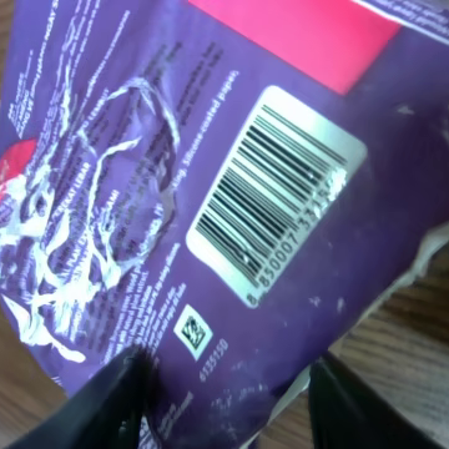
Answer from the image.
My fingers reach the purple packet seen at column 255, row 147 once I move 0.005 meters right, 0.055 meters up and 0.006 meters back.
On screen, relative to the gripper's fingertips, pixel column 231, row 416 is lower.
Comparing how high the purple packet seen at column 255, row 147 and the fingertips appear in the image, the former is higher.
